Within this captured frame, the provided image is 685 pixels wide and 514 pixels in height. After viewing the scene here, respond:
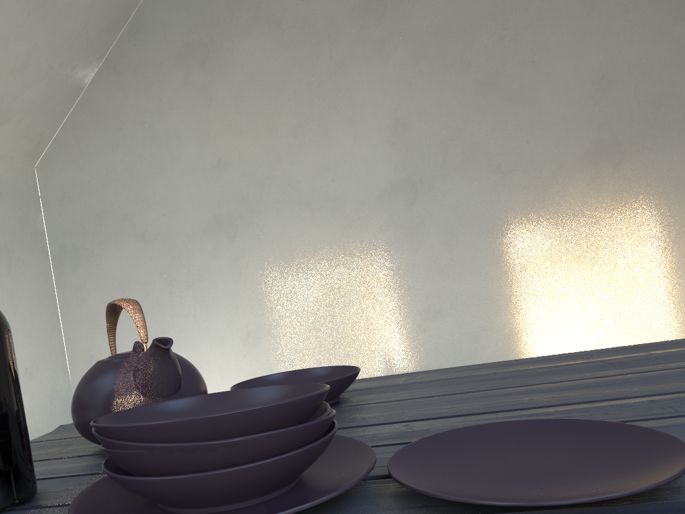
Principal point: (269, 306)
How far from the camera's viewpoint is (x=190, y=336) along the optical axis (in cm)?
441

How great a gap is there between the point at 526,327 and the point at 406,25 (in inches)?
86.4

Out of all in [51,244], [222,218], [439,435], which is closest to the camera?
[439,435]

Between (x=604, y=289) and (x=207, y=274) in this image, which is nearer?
(x=604, y=289)

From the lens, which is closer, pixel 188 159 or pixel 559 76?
pixel 559 76

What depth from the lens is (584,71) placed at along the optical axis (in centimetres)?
376

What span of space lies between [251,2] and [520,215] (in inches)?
94.8

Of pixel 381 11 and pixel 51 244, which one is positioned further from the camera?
pixel 51 244

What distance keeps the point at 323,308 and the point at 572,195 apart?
180 cm

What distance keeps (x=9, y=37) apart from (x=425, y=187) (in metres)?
2.83

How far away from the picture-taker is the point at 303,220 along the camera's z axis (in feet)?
13.8

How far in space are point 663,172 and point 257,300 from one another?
2771mm

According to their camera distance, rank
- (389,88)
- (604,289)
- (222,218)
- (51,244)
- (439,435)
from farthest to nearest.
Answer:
(51,244) > (222,218) > (389,88) > (604,289) > (439,435)

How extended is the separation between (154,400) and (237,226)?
3.56 metres

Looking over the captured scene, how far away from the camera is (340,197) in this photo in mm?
4133

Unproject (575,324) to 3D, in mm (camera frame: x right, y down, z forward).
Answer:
(1997, 113, 3829)

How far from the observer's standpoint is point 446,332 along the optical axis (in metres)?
4.01

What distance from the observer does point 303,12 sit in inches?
163

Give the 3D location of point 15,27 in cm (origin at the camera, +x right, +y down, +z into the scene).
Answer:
(-156, -173, 362)

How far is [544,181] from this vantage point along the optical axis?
12.6 ft

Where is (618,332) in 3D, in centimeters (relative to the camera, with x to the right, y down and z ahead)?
(224, 17, 377)

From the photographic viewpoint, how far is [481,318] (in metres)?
3.95

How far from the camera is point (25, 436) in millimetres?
679
